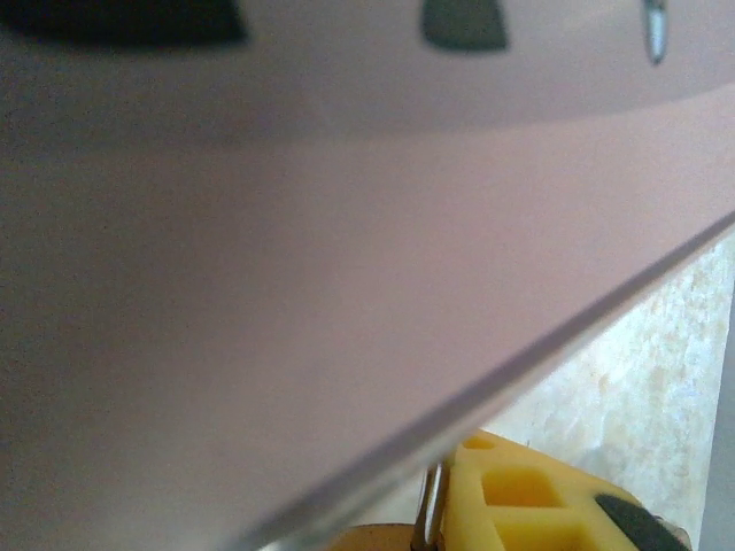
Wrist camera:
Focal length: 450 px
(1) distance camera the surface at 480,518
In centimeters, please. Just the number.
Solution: 5.9
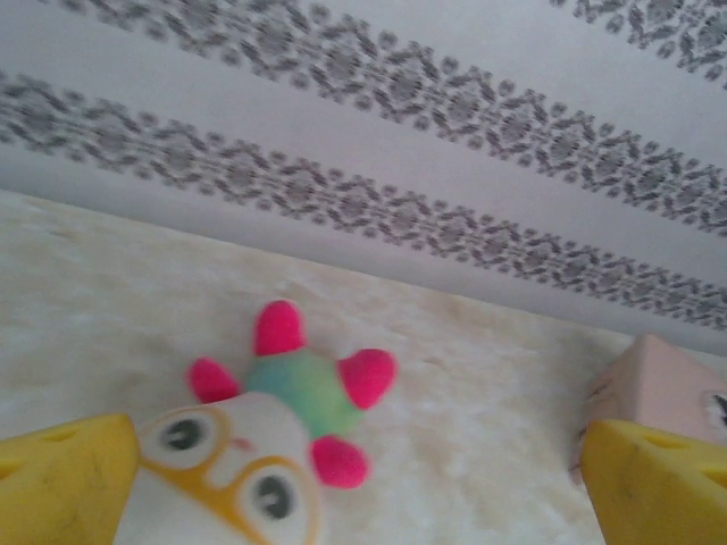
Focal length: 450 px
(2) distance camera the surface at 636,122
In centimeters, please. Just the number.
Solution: 43.8
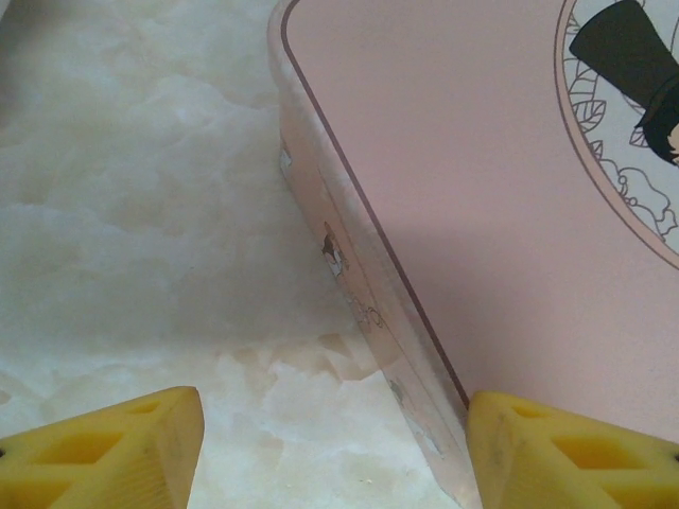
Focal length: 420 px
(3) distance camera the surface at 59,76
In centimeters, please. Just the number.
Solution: 18.3
